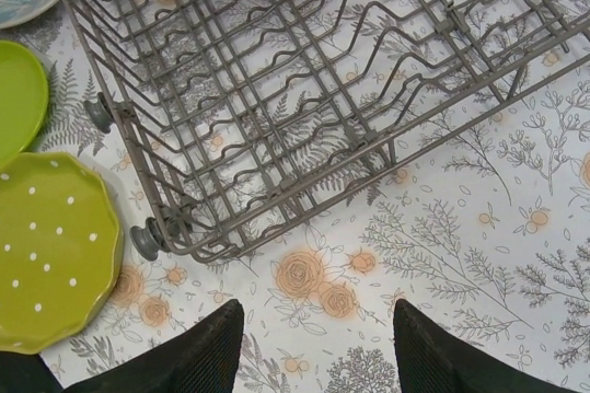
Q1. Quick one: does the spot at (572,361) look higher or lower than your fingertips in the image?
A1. lower

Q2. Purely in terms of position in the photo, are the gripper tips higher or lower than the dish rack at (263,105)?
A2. lower

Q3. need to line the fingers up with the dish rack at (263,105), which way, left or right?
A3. left

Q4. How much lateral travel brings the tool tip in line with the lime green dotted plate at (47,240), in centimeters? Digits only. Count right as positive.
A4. -26.9

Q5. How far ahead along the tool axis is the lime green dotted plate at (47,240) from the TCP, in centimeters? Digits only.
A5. 19.7

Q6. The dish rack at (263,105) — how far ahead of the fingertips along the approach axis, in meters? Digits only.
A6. 0.278

